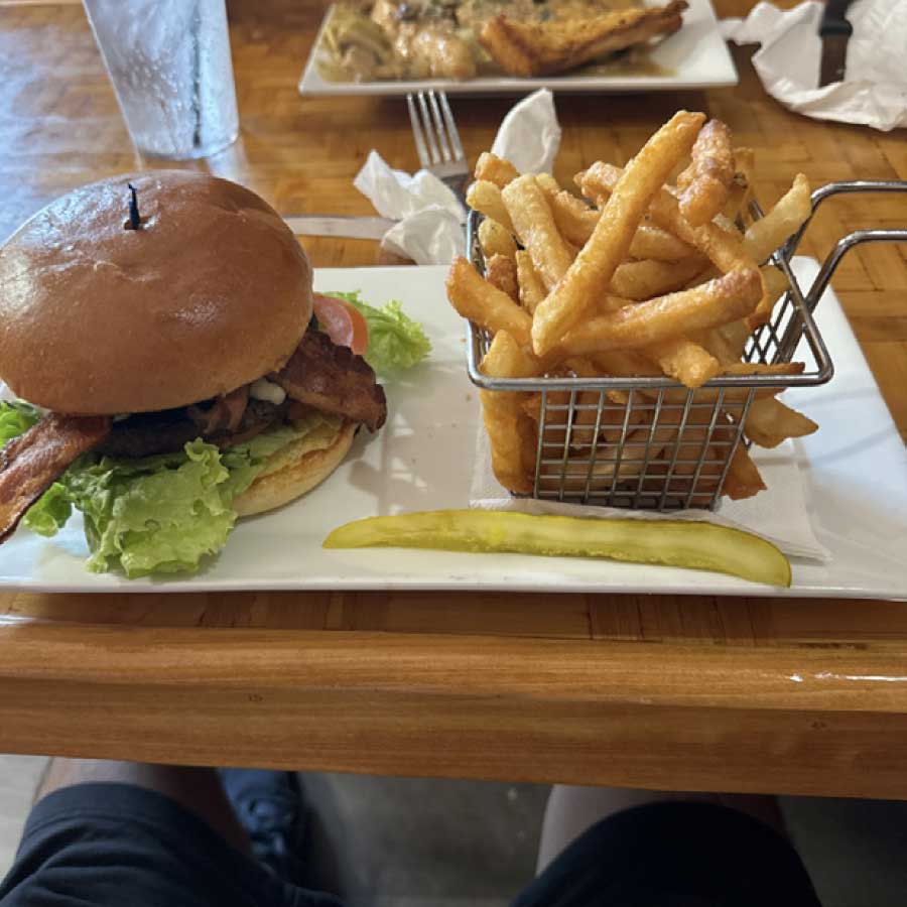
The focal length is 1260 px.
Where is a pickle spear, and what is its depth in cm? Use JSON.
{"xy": [573, 538], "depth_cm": 36.5}
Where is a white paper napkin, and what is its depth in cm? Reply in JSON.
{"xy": [751, 513], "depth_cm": 38.1}
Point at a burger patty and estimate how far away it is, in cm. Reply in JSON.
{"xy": [249, 415], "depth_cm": 39.9}
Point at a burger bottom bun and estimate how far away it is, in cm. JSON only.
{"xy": [294, 475], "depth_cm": 39.5}
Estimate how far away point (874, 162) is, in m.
0.56
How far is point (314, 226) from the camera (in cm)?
52.0
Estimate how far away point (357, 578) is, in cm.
36.3
